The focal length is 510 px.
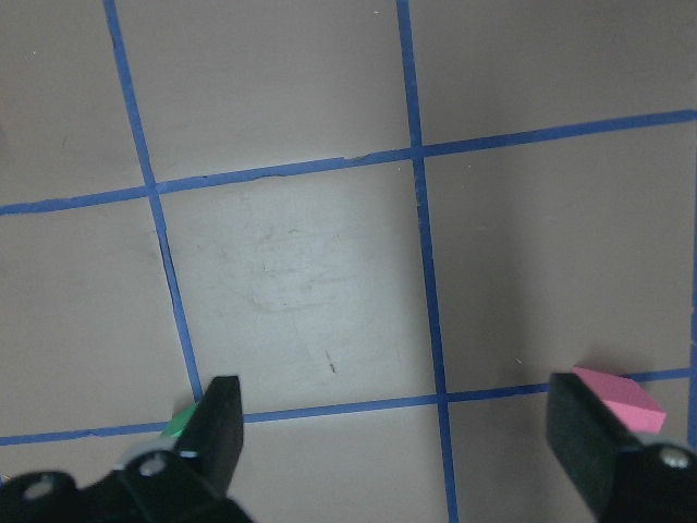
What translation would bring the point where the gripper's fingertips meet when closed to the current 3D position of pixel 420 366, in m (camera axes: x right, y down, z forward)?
(0.049, 0.063, 0.328)

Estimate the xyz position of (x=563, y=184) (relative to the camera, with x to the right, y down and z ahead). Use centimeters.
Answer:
(17.8, -6.5, 43.9)

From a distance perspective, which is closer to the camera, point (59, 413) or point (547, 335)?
point (547, 335)

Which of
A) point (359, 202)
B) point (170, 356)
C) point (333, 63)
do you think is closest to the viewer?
point (333, 63)

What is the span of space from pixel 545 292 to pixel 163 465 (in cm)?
42.1

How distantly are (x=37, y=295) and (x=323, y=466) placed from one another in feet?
1.066

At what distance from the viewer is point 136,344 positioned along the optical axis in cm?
49.3

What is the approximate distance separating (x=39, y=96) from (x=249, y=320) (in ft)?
0.875

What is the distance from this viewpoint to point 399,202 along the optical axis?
44.9 centimetres

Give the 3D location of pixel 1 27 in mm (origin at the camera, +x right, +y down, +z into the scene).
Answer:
(-298, -195, 424)

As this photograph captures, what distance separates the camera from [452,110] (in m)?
0.428

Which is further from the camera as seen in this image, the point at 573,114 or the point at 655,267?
the point at 655,267

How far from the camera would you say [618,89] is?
41.8 cm

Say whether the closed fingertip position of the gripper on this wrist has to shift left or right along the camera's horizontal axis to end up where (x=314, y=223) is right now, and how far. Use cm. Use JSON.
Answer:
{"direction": "left", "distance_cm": 5.0}

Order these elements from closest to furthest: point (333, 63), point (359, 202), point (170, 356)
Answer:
point (333, 63)
point (359, 202)
point (170, 356)

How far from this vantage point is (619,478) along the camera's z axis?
0.102 m

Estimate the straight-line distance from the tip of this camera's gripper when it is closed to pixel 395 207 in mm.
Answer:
304

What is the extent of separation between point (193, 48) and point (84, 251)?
0.210 meters

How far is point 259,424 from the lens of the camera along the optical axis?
1.673 ft

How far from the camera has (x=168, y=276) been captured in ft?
1.556

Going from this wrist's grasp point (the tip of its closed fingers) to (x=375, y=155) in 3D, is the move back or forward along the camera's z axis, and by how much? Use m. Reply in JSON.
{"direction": "forward", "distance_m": 0.280}

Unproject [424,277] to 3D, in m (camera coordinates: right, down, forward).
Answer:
(0.061, 0.016, 0.465)

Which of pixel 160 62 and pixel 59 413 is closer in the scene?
pixel 160 62

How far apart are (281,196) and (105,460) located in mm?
336

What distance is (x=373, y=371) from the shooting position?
0.491 metres

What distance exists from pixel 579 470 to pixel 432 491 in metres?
0.442

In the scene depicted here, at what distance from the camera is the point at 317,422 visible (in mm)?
507
